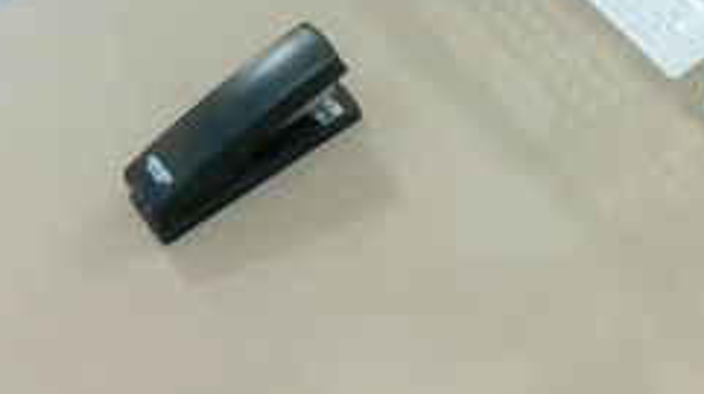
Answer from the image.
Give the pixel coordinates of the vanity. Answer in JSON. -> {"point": null}
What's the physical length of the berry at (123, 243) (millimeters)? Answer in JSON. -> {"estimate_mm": null}
